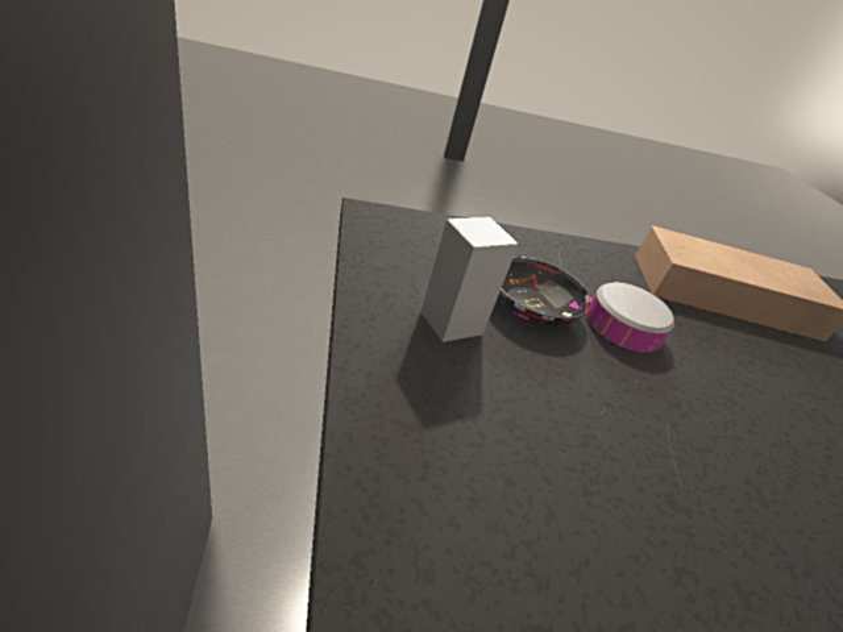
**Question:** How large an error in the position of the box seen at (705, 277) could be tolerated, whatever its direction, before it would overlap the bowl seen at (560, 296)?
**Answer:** 5.3 in.

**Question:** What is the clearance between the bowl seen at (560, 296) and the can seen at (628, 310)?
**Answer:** 0.3 in.

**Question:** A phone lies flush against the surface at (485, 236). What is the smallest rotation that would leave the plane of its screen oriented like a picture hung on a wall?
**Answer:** 90 degrees.

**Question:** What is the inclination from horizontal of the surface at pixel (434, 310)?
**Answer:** 90 degrees.

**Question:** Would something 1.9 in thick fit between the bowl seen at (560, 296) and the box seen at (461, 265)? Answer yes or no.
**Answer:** No.

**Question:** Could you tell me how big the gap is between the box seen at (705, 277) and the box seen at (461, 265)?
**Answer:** 10.8 in.

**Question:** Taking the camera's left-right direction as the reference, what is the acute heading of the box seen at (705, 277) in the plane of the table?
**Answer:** 8 degrees.

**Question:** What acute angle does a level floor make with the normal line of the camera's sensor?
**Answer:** 37 degrees.

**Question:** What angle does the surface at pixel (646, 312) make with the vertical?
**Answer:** 90 degrees.

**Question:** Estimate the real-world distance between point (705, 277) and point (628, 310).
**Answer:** 6.3 in.

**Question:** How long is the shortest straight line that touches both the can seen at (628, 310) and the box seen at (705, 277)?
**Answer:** 2.6 in.

